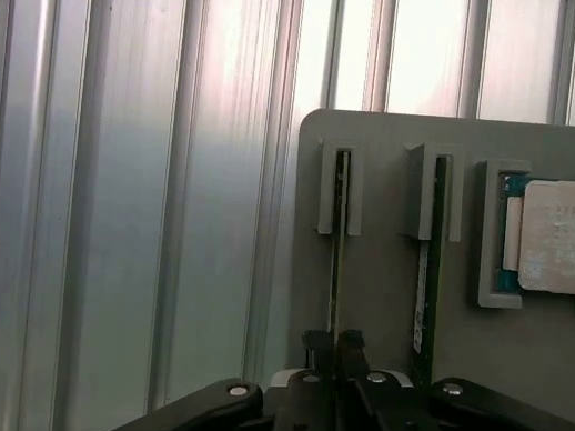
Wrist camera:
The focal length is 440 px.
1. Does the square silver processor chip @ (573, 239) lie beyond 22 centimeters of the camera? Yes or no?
no
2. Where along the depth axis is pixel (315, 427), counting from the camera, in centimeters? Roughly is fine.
9
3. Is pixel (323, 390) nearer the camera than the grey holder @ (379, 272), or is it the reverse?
pixel (323, 390)
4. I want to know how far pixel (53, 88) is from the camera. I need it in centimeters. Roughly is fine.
19
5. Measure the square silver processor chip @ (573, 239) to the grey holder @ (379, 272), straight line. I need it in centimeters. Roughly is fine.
8
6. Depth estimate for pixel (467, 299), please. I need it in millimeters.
174
